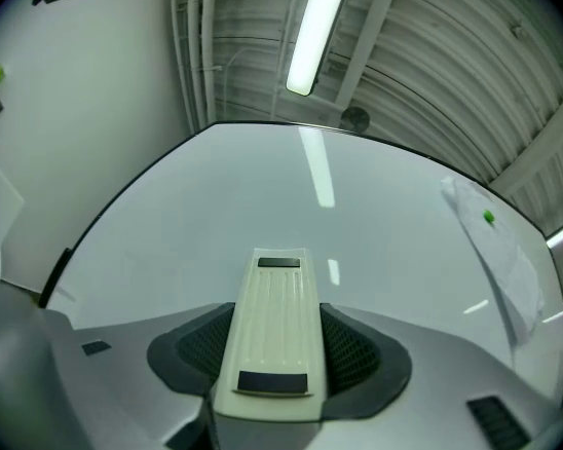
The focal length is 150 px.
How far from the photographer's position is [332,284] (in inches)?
5.32

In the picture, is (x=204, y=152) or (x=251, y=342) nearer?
(x=251, y=342)

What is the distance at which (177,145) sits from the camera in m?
0.380

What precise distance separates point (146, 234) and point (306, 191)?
24.5 cm

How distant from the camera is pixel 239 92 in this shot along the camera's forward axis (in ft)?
4.553

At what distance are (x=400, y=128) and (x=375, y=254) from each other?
1.548 metres

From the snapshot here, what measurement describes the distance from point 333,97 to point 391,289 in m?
1.458

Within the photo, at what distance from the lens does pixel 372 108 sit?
3.376ft

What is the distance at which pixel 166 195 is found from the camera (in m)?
0.237

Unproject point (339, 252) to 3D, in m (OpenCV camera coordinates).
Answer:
(0.060, 0.028, 0.154)

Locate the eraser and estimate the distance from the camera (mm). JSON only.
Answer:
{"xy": [274, 333], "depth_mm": 88}

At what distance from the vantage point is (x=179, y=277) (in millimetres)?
147

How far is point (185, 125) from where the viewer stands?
1641mm

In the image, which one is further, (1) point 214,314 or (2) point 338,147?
(2) point 338,147

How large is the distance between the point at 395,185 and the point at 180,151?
49.0 cm

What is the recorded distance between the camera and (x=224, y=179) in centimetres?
24.7

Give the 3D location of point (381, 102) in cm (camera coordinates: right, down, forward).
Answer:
(83.0, -101.3, 96.3)

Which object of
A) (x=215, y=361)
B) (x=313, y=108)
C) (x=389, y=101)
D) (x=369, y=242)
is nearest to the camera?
(x=215, y=361)

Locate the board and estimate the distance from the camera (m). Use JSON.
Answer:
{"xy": [204, 232], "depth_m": 0.182}
